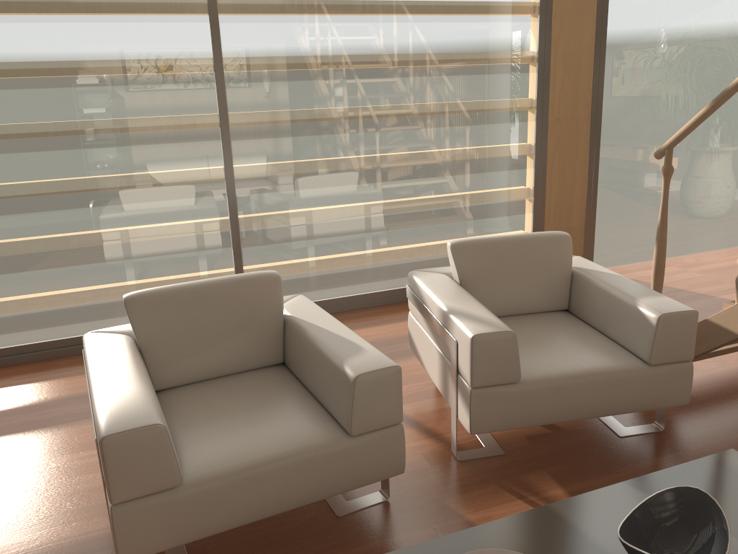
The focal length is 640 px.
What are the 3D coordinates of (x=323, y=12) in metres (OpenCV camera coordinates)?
(-0.26, -1.54, 3.72)

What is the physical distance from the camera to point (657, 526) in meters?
1.57

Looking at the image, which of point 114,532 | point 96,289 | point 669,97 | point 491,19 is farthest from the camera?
point 669,97

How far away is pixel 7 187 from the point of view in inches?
133

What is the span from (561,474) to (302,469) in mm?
1041

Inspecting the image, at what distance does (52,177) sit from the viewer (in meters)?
3.45

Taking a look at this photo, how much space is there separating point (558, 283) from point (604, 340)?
16.3 inches

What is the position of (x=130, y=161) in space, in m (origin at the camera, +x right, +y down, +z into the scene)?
(-1.33, -0.64, 3.57)

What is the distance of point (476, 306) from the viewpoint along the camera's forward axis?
2.47 m

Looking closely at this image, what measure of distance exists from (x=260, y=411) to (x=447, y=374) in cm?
78

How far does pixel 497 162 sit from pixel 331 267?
1356mm

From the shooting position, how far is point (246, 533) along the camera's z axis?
6.97ft

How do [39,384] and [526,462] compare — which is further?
[39,384]

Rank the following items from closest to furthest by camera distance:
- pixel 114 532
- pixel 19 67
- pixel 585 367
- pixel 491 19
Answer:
pixel 114 532 < pixel 585 367 < pixel 19 67 < pixel 491 19

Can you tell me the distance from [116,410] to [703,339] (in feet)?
7.45

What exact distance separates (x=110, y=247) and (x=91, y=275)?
0.19 meters

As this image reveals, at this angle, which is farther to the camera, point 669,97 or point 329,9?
point 669,97

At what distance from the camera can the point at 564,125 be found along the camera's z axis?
4.49 meters

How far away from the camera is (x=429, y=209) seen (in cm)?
428

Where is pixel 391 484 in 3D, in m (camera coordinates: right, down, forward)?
(0.08, 0.76, 2.36)

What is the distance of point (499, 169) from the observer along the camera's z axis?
440cm

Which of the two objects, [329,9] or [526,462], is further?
[329,9]

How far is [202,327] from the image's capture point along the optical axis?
2.32 meters
